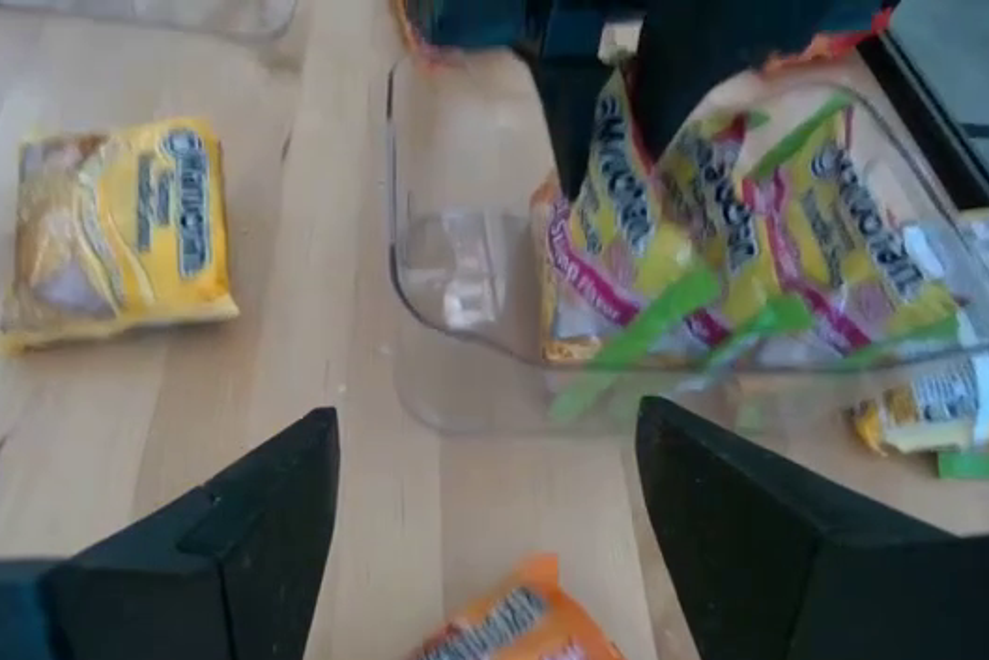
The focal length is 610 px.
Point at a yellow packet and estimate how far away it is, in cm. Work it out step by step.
Location: (120, 225)
Edges: (15, 246), (222, 217)
Apparent size = √((222 − 15)² + (246 − 217)²) = 209 px
True size ≈ 10.1 cm
Depth = focal length × true size / apparent size = 610 × 10.1 / 209 = 29.5 cm
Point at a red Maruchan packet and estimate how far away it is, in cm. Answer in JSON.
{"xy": [520, 632], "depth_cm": 22.6}
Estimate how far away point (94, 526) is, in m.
0.260
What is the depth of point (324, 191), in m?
0.379
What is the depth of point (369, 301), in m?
0.339
